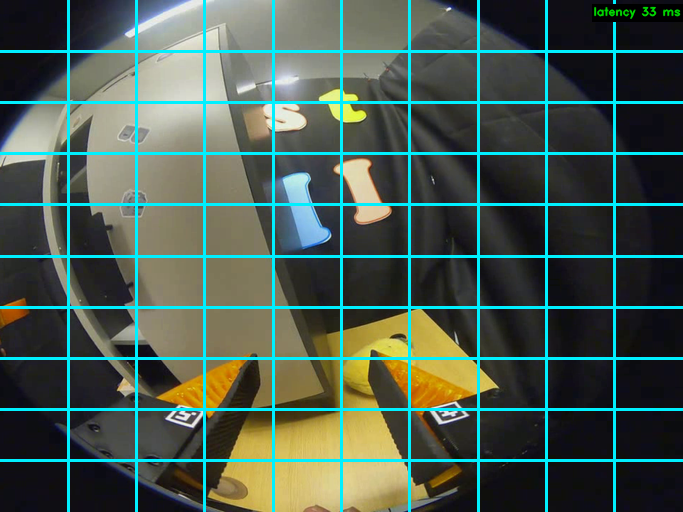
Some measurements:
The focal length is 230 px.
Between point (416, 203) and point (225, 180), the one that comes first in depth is point (225, 180).
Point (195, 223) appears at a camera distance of 23.3 cm.
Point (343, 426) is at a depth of 38.9 cm.
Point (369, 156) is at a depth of 95.1 cm.
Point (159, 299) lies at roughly 23.1 cm from the camera.
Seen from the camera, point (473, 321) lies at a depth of 82.4 cm.
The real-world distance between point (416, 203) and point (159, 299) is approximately 100.7 cm.
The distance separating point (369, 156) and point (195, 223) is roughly 91.7 cm.
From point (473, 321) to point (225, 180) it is 101.4 cm.
